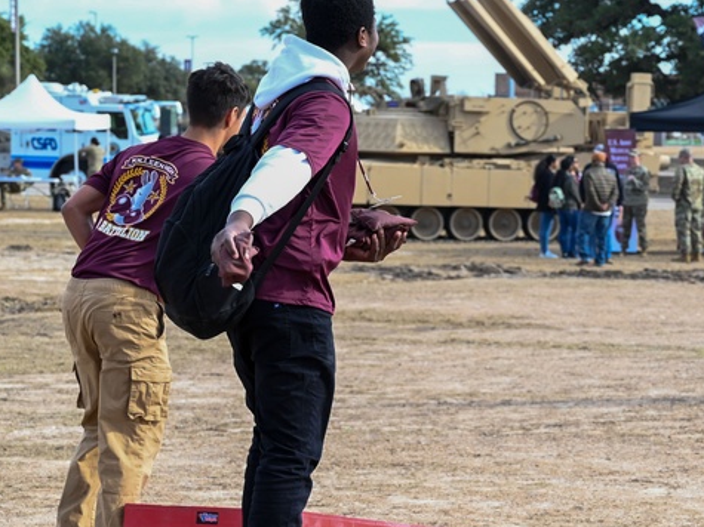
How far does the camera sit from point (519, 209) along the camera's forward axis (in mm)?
32547

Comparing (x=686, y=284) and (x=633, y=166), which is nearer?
(x=686, y=284)

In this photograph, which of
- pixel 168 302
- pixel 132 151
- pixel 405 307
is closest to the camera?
pixel 168 302

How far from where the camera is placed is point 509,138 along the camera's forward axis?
3334cm

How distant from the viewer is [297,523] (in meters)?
5.49

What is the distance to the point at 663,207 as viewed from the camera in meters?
44.8

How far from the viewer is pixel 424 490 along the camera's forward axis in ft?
28.0

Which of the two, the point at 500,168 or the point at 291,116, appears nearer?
the point at 291,116

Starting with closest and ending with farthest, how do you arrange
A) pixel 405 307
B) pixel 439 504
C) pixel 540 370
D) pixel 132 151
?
1. pixel 132 151
2. pixel 439 504
3. pixel 540 370
4. pixel 405 307

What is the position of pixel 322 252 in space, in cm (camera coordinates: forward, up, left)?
(536, 3, 8)

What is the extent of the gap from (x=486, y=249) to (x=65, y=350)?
1595cm

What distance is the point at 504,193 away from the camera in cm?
3226

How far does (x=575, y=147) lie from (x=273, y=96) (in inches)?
1118

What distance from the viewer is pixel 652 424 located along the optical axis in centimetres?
1077

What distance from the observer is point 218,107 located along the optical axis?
6.27 meters

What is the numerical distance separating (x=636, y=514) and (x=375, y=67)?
158 feet

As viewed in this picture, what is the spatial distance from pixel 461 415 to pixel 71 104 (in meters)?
38.0

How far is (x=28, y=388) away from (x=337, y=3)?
7.68 m

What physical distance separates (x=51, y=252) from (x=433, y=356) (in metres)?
14.3

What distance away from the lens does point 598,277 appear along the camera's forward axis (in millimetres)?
23925

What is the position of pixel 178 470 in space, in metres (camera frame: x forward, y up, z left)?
(9.20, -0.99, 0.83)

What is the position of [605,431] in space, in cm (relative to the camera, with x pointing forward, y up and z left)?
(1051, -93, -141)
